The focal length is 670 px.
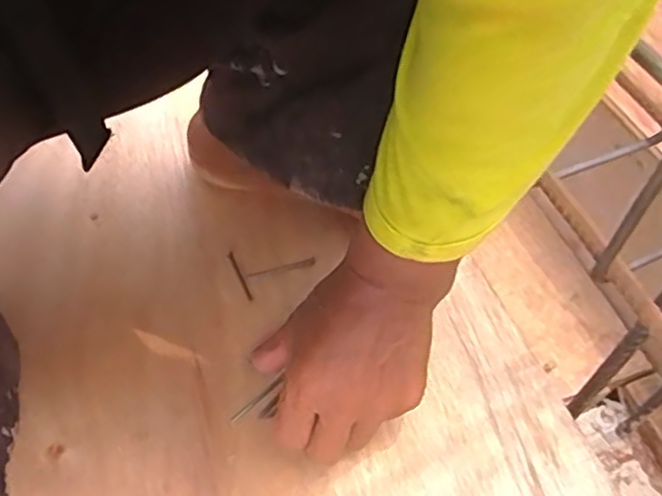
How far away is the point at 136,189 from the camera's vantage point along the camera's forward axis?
537mm

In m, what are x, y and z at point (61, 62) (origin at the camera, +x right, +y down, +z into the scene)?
(-0.115, -0.079, 0.280)

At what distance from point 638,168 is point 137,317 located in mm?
458

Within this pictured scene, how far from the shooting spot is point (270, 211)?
53.2cm

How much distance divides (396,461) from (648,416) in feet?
1.197

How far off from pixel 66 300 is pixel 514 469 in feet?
1.089

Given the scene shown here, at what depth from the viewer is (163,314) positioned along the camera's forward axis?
47.1cm

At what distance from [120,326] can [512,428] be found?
0.905 ft

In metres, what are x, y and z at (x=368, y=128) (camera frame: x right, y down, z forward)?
(0.020, -0.065, 0.369)

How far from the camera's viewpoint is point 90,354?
45.1 cm

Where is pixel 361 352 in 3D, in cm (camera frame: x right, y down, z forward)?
(1.7, 5.8, 36.8)

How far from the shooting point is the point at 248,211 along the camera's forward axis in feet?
1.735

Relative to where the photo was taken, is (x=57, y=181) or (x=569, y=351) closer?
(x=57, y=181)

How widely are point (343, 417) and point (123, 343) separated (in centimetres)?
17.8

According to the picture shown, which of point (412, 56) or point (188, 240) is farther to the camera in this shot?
point (188, 240)

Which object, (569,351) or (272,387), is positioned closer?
(272,387)

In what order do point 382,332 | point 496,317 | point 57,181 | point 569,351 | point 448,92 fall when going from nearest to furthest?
point 448,92
point 382,332
point 496,317
point 57,181
point 569,351

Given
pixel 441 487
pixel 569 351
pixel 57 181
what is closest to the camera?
pixel 441 487

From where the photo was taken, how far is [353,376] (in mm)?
366

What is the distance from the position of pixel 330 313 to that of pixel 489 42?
0.647 feet

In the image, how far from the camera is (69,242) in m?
0.507

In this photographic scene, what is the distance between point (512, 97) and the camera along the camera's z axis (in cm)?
22.3

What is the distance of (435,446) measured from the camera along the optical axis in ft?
1.401
